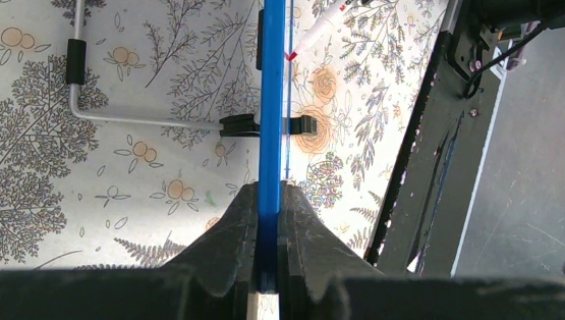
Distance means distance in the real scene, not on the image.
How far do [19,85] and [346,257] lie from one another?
9.17 inches

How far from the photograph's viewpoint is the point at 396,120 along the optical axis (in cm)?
43.2

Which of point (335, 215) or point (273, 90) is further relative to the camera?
point (335, 215)

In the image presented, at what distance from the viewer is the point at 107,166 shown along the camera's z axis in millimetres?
273

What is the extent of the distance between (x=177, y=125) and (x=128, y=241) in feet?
0.27

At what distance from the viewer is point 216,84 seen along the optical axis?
0.31 m

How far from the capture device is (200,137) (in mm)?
309

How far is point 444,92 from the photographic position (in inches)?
18.60

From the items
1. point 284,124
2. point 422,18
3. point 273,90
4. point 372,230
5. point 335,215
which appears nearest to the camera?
point 273,90

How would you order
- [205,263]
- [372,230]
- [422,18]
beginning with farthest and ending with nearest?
[422,18] > [372,230] > [205,263]

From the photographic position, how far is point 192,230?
0.31m

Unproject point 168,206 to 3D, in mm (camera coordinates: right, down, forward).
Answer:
(-77, 31, 297)

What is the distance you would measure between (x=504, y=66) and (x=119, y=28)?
473 mm

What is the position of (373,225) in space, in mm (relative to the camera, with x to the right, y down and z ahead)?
(85, 62, 416)

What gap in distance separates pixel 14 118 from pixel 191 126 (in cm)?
10.7

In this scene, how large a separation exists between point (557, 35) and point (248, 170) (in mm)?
560

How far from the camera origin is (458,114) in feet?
1.60

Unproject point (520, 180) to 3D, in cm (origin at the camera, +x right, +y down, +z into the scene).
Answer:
(31.5, 2.7, 57.9)

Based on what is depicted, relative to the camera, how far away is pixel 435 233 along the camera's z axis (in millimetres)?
469

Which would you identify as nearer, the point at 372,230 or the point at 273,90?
the point at 273,90

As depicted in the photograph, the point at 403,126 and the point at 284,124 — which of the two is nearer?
the point at 284,124

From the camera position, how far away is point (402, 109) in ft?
1.43

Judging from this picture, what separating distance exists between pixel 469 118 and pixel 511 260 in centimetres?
20.5
